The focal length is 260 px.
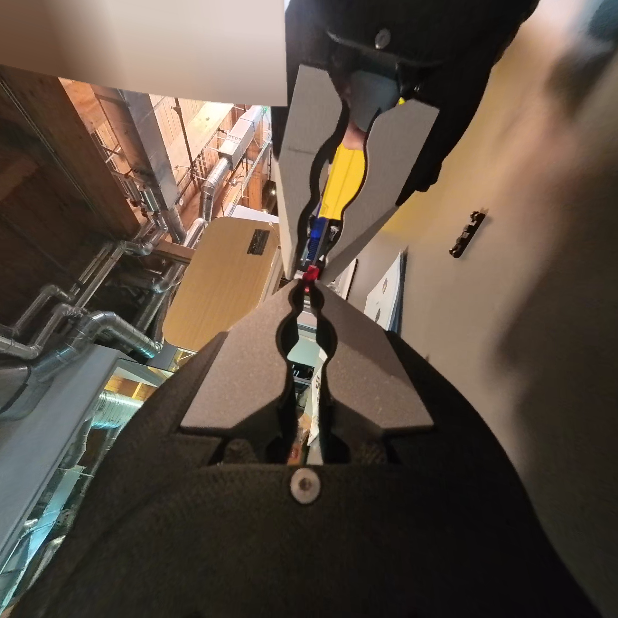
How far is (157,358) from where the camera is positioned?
3.653 meters

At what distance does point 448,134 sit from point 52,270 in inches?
150.57

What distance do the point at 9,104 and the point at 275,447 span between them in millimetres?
3072

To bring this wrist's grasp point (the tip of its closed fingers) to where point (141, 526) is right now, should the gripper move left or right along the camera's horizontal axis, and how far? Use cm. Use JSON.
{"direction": "left", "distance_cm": 2.9}

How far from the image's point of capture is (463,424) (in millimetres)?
65

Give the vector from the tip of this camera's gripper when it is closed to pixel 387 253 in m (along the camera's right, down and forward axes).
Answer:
(0.102, -0.057, 0.187)

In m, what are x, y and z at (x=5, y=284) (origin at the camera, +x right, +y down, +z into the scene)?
(-2.792, -0.223, 2.384)

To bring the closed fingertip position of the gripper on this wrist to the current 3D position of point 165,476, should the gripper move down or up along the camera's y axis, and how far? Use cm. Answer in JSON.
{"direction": "down", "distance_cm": 5.1}

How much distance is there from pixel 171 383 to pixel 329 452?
190mm

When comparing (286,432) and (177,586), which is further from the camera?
(286,432)

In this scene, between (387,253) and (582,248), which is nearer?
(582,248)

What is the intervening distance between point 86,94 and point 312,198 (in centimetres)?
354.5

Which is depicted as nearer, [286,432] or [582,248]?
[582,248]

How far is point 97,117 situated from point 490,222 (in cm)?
357.3

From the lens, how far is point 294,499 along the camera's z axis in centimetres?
4.8

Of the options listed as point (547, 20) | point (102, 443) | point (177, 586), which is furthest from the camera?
point (102, 443)

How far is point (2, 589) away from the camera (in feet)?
7.788

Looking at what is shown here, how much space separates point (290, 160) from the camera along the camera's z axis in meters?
0.130

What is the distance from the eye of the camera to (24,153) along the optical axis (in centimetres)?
207.6

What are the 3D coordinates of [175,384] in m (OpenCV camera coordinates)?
(-0.039, 0.022, 0.075)

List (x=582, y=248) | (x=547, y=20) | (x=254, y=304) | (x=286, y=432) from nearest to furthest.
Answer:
(x=582, y=248) → (x=547, y=20) → (x=286, y=432) → (x=254, y=304)

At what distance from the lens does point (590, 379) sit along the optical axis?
3.12 inches

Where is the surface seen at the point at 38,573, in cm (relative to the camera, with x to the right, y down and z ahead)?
(-297.5, 291.1, 285.1)

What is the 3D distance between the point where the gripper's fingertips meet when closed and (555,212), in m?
0.115

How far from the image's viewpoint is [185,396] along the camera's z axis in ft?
0.236

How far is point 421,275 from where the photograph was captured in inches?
8.58

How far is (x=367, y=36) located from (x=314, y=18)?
2.4cm
